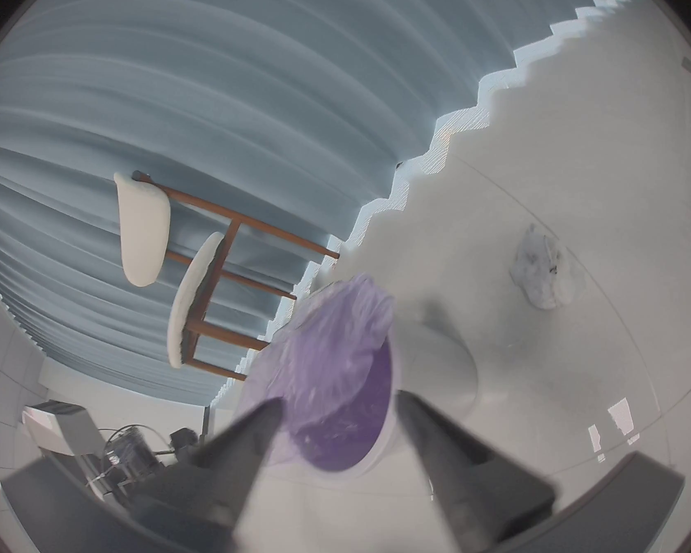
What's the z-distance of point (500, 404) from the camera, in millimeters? 243 millimeters
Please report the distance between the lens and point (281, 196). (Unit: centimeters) 61.8 centimeters
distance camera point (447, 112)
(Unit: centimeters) 51.1 centimeters
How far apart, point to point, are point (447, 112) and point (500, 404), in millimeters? 731 millimeters
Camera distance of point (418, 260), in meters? 0.492 meters
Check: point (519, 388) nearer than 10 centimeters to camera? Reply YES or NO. NO
